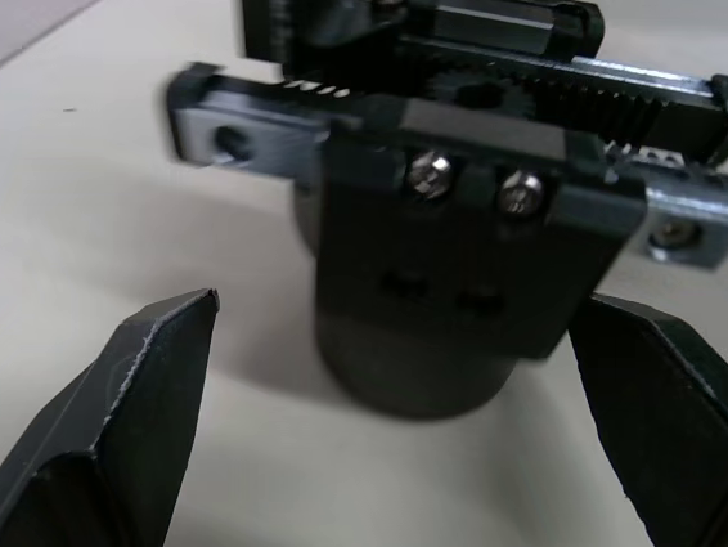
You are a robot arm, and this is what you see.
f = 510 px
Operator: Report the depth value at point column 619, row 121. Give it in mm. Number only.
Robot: 86
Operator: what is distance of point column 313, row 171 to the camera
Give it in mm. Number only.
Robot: 70
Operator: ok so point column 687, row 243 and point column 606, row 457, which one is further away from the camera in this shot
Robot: point column 606, row 457
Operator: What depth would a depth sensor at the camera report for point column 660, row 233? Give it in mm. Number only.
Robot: 69
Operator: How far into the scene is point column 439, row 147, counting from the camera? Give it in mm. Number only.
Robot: 61
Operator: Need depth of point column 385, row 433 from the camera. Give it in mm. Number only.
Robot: 100
